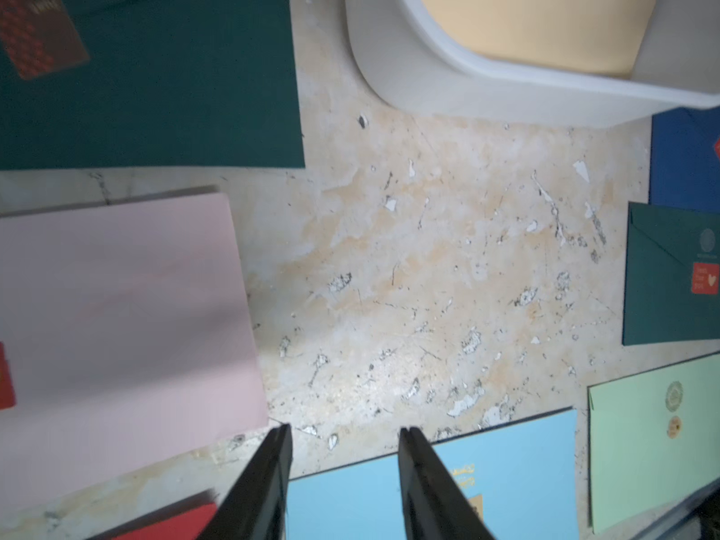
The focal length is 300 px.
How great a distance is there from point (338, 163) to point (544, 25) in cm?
18.6

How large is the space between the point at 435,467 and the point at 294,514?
129 mm

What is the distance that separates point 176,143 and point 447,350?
185mm

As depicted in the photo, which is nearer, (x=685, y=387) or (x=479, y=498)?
(x=479, y=498)

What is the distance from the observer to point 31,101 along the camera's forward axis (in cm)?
12.2

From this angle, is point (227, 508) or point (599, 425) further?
point (599, 425)

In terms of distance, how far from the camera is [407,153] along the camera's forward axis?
0.183 m

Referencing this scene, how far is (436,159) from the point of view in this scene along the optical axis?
0.626 feet

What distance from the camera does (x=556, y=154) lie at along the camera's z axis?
0.739 ft

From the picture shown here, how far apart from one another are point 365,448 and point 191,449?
9.3 cm

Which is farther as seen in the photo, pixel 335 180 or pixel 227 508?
pixel 335 180

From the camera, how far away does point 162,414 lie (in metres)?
0.140

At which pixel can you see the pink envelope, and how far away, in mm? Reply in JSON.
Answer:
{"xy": [95, 303], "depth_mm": 131}

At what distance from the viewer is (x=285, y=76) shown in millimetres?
157

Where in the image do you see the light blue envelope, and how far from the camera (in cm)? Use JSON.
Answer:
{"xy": [515, 466], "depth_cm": 21.7}

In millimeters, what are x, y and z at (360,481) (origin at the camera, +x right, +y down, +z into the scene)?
(0, 116, 176)

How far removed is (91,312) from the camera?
0.427ft

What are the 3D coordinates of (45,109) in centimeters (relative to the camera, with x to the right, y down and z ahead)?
(-13.4, -6.4, 12.3)

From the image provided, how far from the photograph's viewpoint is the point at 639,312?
0.858ft
